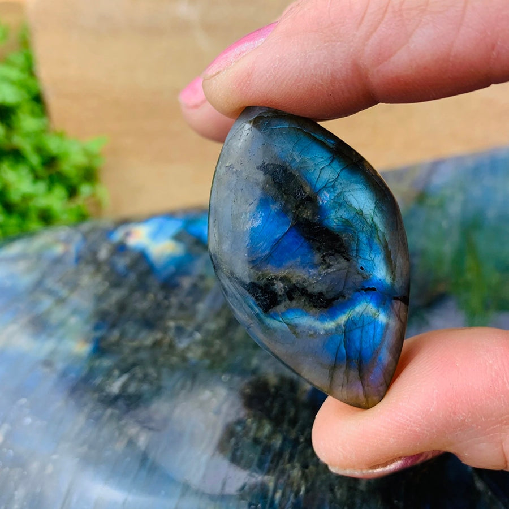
Operator: What is the distance between the polished blue stone at (310, 254) and the spot at pixel (21, 400), measured point to point? Use a full sentence.
Robot: The distance of the polished blue stone at (310, 254) from the spot at pixel (21, 400) is about 6.4 centimetres.
Operator: The polished blue stone at (310, 254) is how far from the camera? Use a full sentence.
Robot: The polished blue stone at (310, 254) appears at a camera distance of 12.2 centimetres.
Operator: Determine whether the spot at pixel (21, 400) is located at a distance greater than 10 centimetres from the camera. Reply YES or NO.
Robot: YES.
Operator: From the camera's point of view, is the spot at pixel (358, 340) more than 30 centimetres away? Reply YES or NO.
Robot: NO.
Operator: Range to the spot at pixel (484, 361)? Use a full sentence.
Robot: The z-distance from the camera to the spot at pixel (484, 361) is 12.0 centimetres.
Operator: How far is the spot at pixel (419, 51) from where the picture was taken? Use a full sentence.
Robot: The spot at pixel (419, 51) appears at a camera distance of 12.1 centimetres.
